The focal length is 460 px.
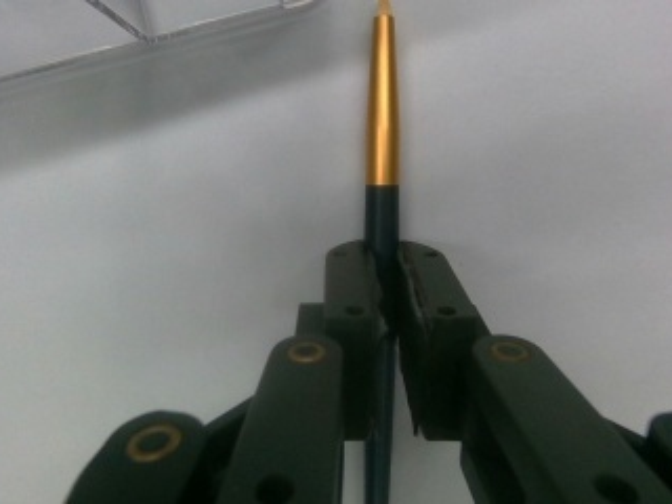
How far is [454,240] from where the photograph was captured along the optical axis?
0.108 m

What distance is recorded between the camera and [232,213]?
0.348 feet

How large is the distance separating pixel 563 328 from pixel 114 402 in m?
0.113

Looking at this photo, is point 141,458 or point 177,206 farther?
point 177,206

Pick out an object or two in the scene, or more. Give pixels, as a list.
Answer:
- clear plastic box [101,40]

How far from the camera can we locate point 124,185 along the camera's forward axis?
10.4cm

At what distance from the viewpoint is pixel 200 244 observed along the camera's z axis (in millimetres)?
107

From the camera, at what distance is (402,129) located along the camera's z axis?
10.4 centimetres

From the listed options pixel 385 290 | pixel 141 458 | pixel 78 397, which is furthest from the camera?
pixel 78 397

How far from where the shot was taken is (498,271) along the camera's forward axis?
4.32 inches

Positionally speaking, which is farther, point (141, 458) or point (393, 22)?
point (393, 22)

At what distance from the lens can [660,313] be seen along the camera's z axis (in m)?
0.112

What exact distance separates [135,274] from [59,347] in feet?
0.088

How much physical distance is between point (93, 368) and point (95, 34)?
0.253 ft

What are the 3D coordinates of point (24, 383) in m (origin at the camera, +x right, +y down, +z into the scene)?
(-0.077, 0.032, 0.111)

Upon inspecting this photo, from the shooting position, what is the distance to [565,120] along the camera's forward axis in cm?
10.5

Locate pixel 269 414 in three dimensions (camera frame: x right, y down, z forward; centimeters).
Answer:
(-0.8, 2.0, 5.6)

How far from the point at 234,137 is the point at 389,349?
5.8 centimetres
